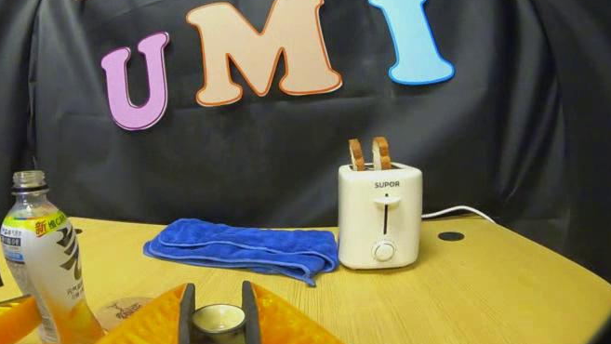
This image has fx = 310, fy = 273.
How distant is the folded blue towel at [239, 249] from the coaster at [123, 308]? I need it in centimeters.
Looks like 22.7 cm.
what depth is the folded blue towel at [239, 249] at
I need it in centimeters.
Its depth is about 47.0 cm.
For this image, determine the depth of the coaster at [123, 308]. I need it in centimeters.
26.8 cm.
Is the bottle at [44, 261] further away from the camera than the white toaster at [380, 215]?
no
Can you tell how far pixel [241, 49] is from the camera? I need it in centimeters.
71.9 cm, roughly.
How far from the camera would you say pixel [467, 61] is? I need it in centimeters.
About 61.3 cm.
